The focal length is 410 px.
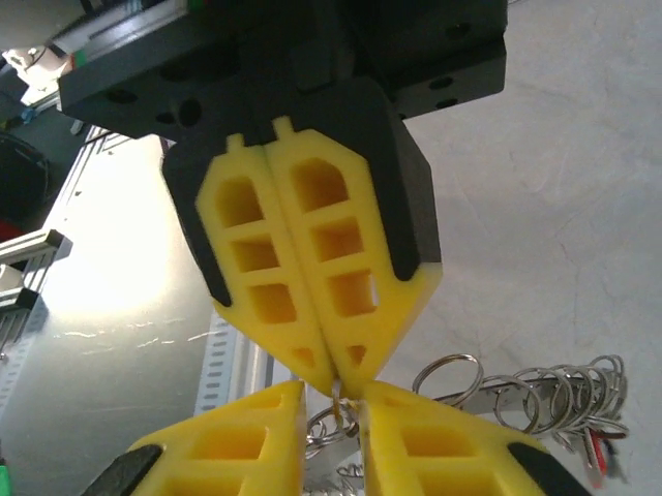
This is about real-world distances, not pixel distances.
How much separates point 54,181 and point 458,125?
11.003 feet

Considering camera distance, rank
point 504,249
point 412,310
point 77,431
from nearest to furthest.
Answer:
point 412,310 < point 504,249 < point 77,431

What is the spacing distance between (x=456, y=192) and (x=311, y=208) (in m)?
0.345

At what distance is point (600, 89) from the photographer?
38.4cm

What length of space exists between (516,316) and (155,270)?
1.463 ft

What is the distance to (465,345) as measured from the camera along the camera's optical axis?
32.4cm

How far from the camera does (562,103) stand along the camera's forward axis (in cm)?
39.6

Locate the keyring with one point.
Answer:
(337, 398)

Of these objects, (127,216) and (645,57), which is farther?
(127,216)

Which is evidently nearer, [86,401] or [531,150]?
[531,150]

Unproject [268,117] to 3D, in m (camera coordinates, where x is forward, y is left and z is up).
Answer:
(0.079, 0.011, 0.026)

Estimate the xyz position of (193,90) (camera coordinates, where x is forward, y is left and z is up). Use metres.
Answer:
(0.091, 0.030, 0.036)

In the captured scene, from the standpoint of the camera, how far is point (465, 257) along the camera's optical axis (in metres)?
0.361

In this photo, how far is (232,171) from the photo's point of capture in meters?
0.083

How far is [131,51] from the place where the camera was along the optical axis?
0.086 m

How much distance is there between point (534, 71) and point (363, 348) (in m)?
0.455

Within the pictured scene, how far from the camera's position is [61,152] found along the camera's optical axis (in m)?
3.207

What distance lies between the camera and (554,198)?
13.83 inches
